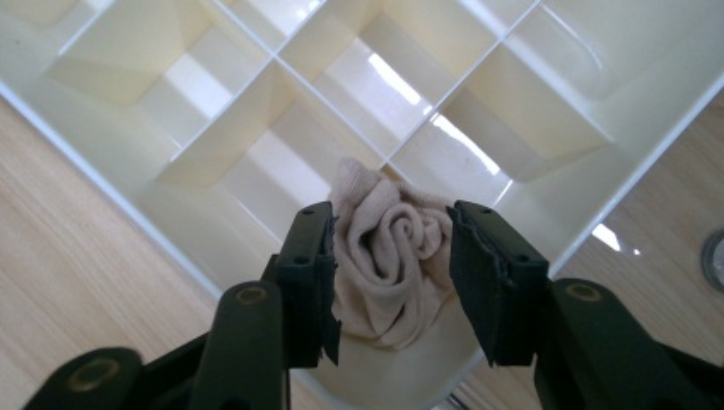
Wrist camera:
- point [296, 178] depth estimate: 18 cm
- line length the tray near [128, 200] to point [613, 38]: 21 cm
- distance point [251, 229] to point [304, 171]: 4 cm
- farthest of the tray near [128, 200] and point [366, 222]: point [366, 222]
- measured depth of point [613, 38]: 17 cm
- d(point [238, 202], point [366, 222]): 8 cm
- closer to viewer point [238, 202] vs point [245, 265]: point [245, 265]
